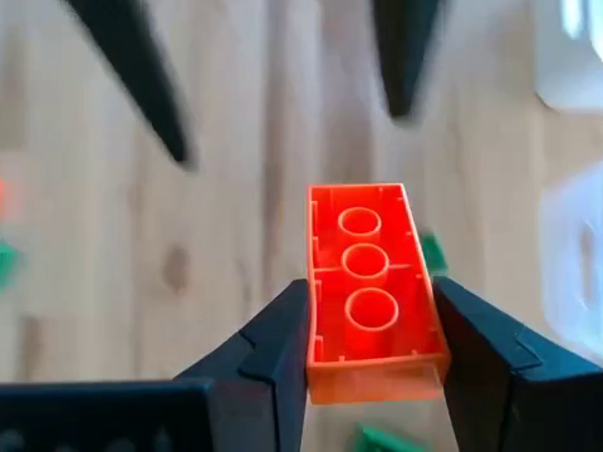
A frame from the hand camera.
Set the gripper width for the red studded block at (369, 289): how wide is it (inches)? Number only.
1.2
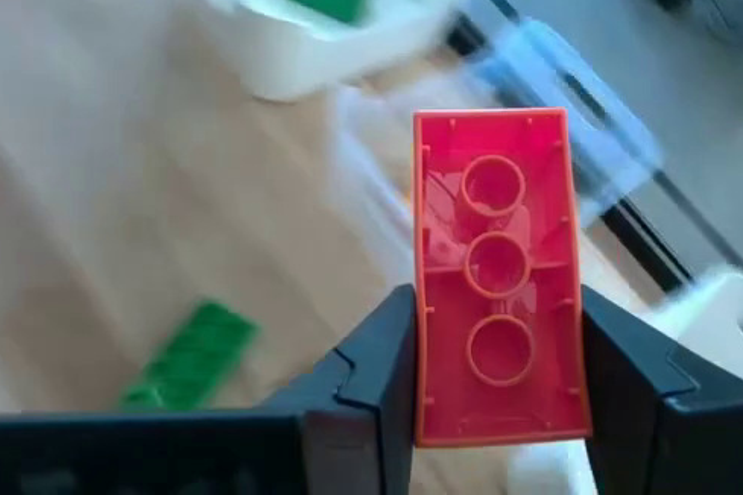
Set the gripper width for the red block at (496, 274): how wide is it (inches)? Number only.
1.2
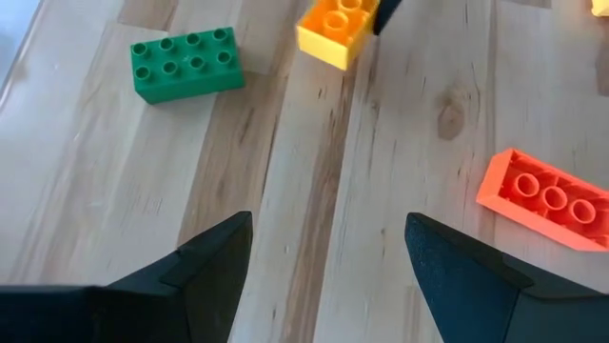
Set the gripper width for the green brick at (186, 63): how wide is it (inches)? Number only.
1.4
